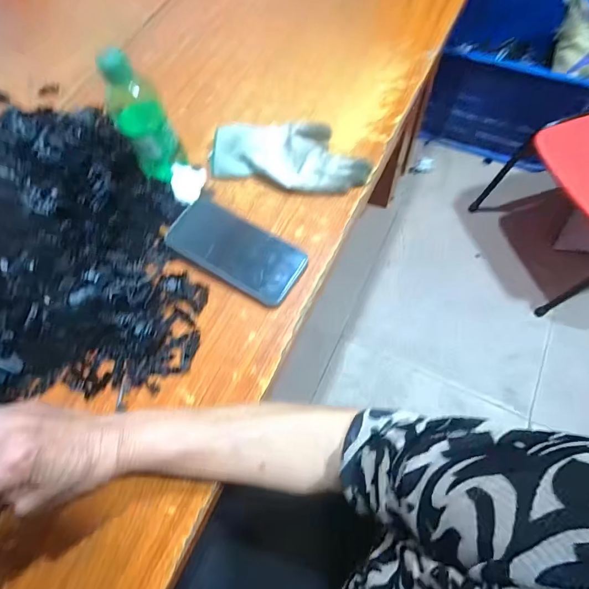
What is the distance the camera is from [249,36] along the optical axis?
0.638 meters

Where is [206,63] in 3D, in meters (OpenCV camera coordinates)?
(-0.150, -0.393, 0.620)

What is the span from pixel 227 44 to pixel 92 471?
0.675 metres

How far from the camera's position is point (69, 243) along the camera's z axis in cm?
42.6

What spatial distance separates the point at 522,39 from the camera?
1.226m

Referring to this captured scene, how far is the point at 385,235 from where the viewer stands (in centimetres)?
115.9

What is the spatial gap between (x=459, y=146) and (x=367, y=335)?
0.761 m

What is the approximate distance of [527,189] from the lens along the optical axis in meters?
1.122

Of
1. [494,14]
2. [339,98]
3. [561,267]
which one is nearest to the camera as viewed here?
[339,98]

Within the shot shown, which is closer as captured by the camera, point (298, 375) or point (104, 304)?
point (104, 304)

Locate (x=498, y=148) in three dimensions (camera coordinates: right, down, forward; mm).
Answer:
(681, -487, 1213)

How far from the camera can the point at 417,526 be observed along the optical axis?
0.210 metres

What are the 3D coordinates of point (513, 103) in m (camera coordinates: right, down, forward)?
(0.676, -0.587, 1.118)

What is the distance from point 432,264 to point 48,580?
109.3 centimetres

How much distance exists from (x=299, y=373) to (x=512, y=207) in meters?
0.850

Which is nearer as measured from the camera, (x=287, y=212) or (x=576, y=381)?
(x=287, y=212)

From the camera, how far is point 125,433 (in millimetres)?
306

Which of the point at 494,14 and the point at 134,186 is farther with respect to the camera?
the point at 494,14

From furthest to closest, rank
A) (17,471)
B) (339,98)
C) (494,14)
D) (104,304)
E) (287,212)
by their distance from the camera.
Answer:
1. (494,14)
2. (339,98)
3. (287,212)
4. (104,304)
5. (17,471)

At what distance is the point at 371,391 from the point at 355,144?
63.9cm

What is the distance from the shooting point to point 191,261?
444mm

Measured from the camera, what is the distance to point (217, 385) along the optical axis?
1.257 ft

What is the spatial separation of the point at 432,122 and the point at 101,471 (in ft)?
4.473
